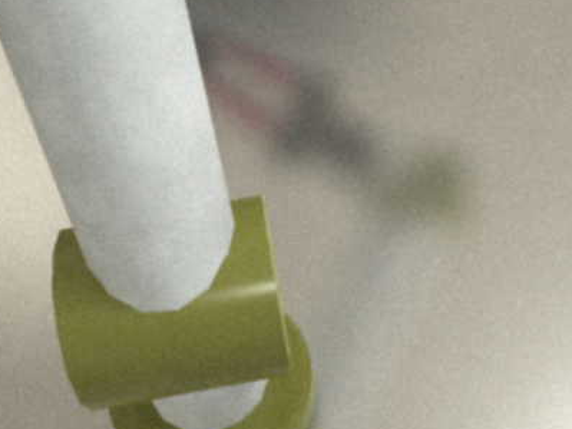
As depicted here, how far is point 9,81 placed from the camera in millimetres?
816

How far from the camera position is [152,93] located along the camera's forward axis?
14.33 inches

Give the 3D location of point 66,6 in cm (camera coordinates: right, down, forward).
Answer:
(-8.5, -8.0, 32.9)

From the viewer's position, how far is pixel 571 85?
29.33 inches

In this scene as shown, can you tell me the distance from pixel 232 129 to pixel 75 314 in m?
0.339

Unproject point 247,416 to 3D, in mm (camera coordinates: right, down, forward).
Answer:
(-25, 131, 556)

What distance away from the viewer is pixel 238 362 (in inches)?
18.02

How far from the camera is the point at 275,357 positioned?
1.506ft

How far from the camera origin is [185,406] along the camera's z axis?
52.0cm

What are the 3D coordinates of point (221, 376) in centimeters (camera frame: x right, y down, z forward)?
(-3.5, 8.8, 46.4)

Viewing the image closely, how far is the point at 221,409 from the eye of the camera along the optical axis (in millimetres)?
531

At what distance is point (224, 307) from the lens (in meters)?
0.443

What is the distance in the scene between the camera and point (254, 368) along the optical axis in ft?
1.517
